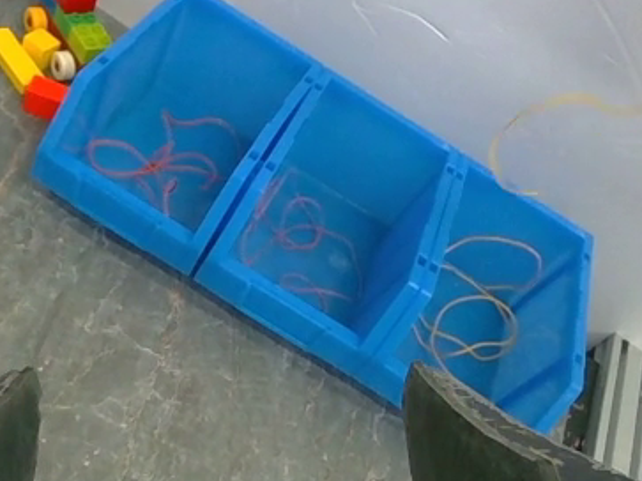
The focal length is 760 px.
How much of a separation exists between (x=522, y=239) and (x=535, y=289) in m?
0.050

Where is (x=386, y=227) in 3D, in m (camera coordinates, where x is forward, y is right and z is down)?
(0.800, 0.065, -0.013)

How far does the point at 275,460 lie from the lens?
572mm

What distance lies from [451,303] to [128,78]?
37.9 centimetres

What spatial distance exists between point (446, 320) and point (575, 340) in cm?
13.7

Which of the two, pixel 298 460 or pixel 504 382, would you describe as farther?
pixel 504 382

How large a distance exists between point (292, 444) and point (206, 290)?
0.150 metres

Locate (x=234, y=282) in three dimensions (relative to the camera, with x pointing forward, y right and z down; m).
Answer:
(0.602, -0.070, 0.033)

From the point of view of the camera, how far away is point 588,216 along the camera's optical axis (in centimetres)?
81.7

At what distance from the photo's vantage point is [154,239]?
60.2cm

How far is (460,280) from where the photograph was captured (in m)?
0.802

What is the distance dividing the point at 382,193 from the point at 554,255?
17.6 centimetres

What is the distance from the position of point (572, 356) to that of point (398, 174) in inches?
9.46

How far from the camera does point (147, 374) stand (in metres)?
0.565

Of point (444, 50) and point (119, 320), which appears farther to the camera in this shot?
point (444, 50)

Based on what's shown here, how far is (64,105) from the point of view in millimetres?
571

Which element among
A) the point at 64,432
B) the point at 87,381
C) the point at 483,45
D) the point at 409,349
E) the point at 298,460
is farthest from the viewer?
the point at 483,45

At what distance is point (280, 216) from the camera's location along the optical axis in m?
0.738

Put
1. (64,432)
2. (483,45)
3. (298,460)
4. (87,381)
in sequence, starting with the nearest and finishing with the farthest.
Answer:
(64,432)
(87,381)
(298,460)
(483,45)

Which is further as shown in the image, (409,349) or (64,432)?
(409,349)

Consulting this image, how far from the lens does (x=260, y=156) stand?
60.6 cm

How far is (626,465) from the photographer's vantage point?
29.80 inches

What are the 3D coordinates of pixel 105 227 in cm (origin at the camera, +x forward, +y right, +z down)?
(61.0, -17.7, -1.1)
